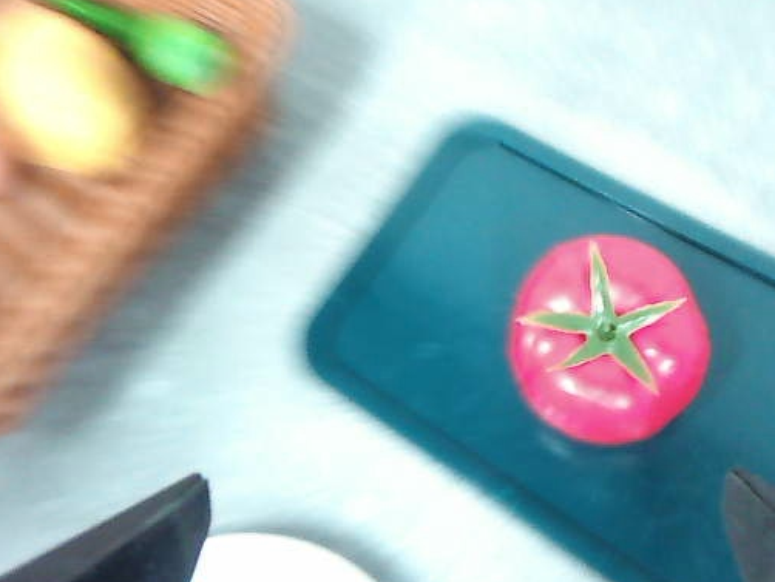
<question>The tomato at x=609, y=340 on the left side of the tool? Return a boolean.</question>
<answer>False</answer>
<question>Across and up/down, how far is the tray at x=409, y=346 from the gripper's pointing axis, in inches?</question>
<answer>Aligning the claw with the tray at x=409, y=346 in the tool frame takes 1.1 inches to the left and 2.2 inches down.</answer>
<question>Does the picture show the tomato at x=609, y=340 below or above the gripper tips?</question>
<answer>The tomato at x=609, y=340 appears above the gripper tips in the picture.</answer>
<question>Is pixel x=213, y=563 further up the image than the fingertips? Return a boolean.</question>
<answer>False.</answer>
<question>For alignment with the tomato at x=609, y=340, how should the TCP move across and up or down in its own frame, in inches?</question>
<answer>It's 2.0 inches to the right and 0.9 inches down in the gripper's frame.</answer>
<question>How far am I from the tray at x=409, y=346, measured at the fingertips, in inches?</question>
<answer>Around 8.3 inches, I'd say.</answer>
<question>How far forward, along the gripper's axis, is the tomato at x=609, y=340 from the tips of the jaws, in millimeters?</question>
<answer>Roughly 127 millimeters.</answer>
